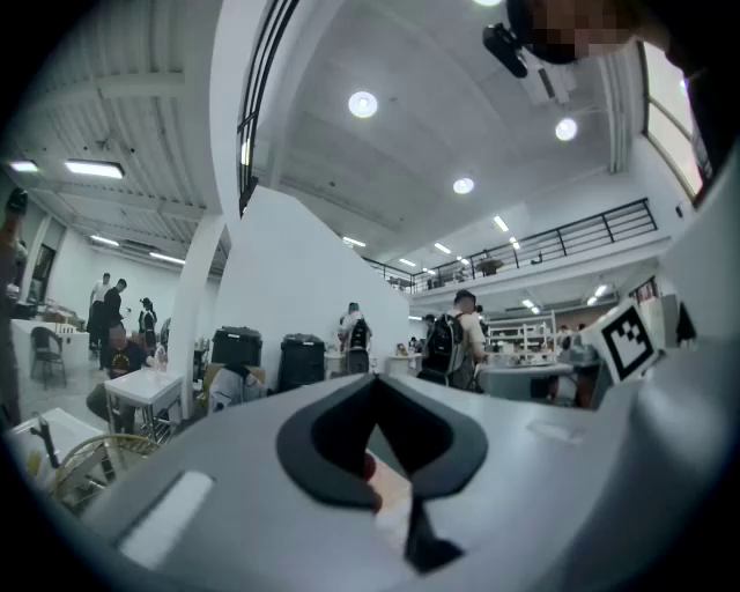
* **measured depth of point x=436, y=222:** 6.54 m
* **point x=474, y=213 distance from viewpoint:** 5.64 m
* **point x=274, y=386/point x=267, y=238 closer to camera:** point x=274, y=386
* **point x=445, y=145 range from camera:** 3.56 m
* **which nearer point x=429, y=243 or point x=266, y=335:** point x=266, y=335
